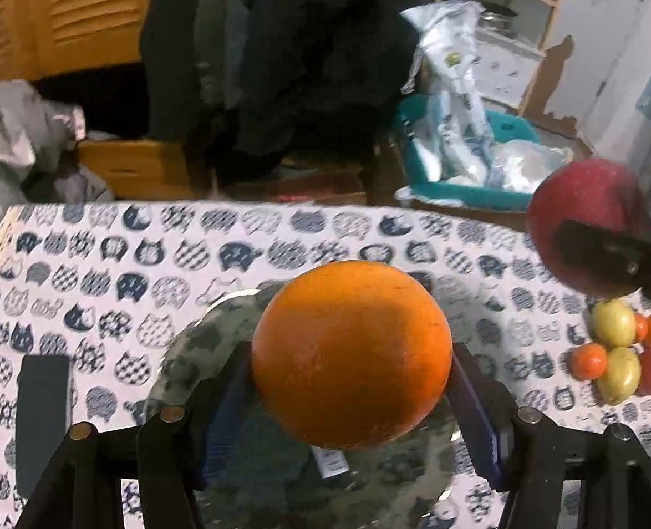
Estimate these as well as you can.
If you measured from the camera, would the point at (322, 252) or the point at (542, 100) be closer? Reply in plain English. Answer: Closer: the point at (322, 252)
What distance is the point at (403, 64) from the camera at? (Unit: cm) Reply in plain English. Answer: The point at (403, 64) sits about 48.6 cm away.
Check if the point at (158, 167) is closer to camera than the point at (130, 334). Return a boolean. Answer: False
